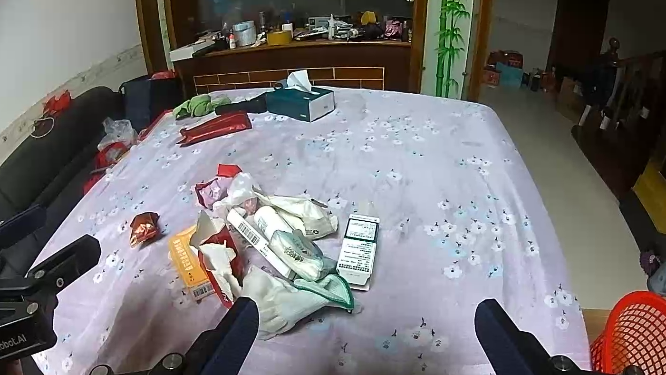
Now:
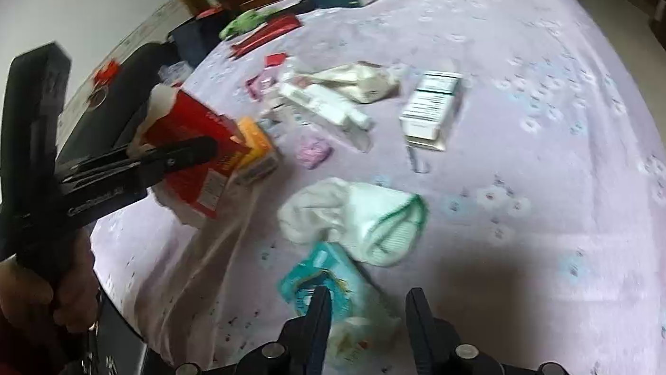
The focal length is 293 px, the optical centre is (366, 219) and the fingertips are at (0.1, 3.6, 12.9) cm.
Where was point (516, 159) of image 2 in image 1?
[439, 303]
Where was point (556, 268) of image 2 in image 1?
out of view
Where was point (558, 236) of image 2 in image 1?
[474, 366]
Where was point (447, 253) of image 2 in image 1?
out of view
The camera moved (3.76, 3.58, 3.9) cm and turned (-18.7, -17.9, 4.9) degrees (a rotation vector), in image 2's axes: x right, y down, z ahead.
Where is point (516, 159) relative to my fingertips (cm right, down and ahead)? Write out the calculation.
Match in image 1: (439, 303)
Lens distortion: too large to triangulate
Estimated depth ≈ 22.1 cm
Right of the camera ≈ 12.6 cm
Down from the camera ≈ -5.1 cm
Offset = (right, down, depth) - fingertips = (12.6, -5.1, 22.1) - (0.1, 3.6, 12.9) = (12.5, -8.7, 9.2) cm
Between the fingers? no
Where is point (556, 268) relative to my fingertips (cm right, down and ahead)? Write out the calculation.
Match in image 1: out of view, so can't triangulate
Estimated depth ≈ 16.9 cm
Right of the camera ≈ 13.1 cm
Down from the camera ≈ 3.4 cm
Offset = (right, down, depth) - fingertips = (13.1, 3.4, 16.9) - (0.1, 3.6, 12.9) = (13.0, -0.2, 4.0) cm
Between the fingers? no
